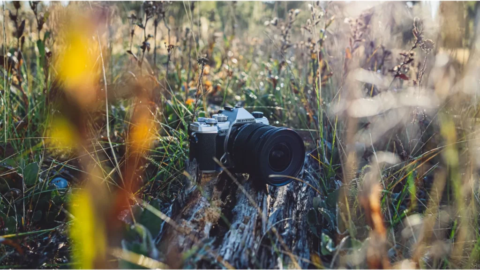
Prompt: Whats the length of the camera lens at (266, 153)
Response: ~9.5 cm

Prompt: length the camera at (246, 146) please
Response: ~14.7 cm

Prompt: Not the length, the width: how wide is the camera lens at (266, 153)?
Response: ~6.8 cm

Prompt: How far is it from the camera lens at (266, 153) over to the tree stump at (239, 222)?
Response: ~9.0 cm

